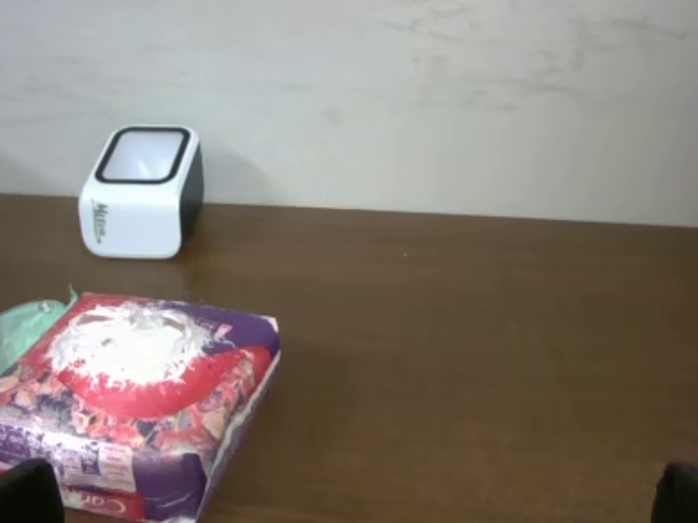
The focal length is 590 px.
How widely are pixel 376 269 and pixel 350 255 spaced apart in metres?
0.036

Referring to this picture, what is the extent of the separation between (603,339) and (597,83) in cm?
26.0

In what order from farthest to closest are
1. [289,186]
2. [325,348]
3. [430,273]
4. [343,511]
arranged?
[289,186] > [430,273] > [325,348] > [343,511]

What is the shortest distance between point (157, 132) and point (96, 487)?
1.265ft

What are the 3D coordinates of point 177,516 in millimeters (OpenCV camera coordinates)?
(-82, 123, 277)

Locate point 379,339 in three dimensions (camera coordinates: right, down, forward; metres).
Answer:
(0.023, 0.058, 0.427)

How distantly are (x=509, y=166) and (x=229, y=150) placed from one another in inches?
11.45

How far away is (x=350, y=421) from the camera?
351 millimetres

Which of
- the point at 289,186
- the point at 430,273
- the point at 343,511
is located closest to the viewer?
the point at 343,511

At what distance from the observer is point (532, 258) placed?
1.779 feet

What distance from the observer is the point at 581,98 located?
1.835 ft

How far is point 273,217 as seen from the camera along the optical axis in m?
0.619

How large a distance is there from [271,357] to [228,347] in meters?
0.029

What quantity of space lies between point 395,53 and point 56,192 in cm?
41.0

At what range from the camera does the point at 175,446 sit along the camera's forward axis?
26.1cm

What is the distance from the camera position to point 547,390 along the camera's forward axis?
1.239ft

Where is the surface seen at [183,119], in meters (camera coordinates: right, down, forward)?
(-0.172, -0.147, 0.612)

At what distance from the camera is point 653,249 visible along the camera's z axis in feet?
1.855

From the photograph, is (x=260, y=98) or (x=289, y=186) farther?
(x=289, y=186)

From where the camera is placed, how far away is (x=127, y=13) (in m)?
0.570

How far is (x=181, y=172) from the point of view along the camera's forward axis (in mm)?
529

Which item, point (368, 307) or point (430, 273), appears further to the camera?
point (430, 273)

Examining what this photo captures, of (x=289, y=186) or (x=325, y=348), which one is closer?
(x=325, y=348)
